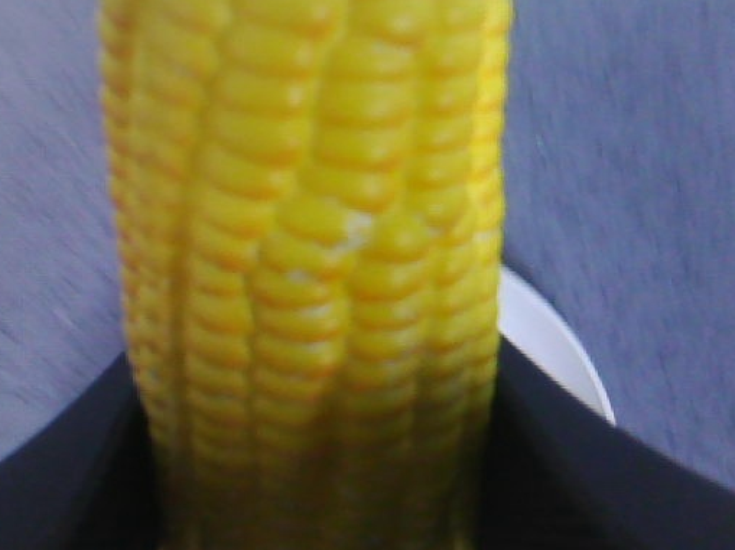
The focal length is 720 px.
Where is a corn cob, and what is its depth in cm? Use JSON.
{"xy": [303, 23], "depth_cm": 7.0}
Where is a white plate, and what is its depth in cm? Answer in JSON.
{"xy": [532, 324], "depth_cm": 30.4}
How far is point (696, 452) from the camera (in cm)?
30.4
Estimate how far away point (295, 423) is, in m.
0.085
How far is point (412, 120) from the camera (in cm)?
7.5
